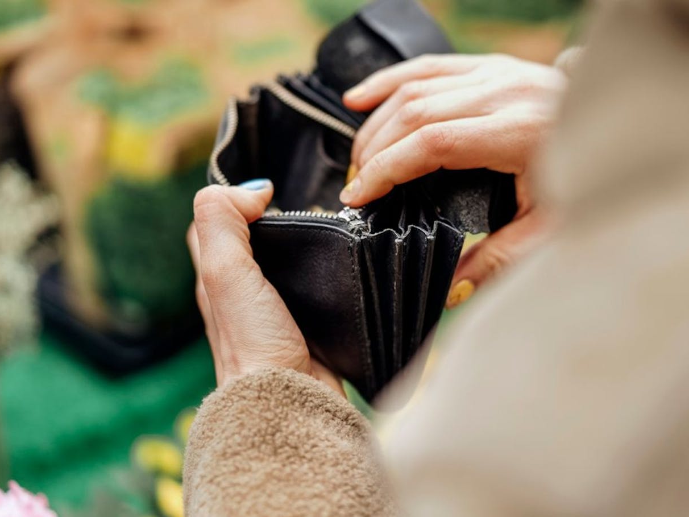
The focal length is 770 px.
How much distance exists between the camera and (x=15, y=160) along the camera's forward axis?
167 cm

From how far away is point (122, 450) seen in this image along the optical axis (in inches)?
58.8

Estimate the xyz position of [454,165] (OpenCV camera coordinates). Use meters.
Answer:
(0.08, -0.07, 0.58)

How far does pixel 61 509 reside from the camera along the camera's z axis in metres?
1.21

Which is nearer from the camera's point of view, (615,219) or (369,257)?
(615,219)

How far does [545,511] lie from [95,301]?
1.54 metres

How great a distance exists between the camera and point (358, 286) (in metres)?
0.53

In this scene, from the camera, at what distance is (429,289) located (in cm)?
56

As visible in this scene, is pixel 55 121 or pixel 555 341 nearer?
pixel 555 341

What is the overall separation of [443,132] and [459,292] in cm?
17

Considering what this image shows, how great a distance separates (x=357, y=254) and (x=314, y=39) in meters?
1.00

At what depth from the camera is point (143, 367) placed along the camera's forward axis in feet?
5.30

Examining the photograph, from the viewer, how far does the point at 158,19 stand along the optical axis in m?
1.50

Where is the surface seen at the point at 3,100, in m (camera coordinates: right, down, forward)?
(-0.68, -0.32, 1.59)

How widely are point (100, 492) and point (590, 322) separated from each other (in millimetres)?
1046

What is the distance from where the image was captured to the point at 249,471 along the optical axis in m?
0.40

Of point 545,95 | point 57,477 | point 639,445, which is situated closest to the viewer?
point 639,445

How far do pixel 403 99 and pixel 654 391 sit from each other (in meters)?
0.45

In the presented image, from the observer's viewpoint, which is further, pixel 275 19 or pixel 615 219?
pixel 275 19

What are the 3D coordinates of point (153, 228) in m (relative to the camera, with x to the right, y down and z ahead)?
(-0.36, -0.06, 1.48)

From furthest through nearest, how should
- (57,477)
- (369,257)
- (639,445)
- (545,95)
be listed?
1. (57,477)
2. (545,95)
3. (369,257)
4. (639,445)

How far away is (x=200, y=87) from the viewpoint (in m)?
1.50

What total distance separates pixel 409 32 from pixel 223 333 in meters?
0.33
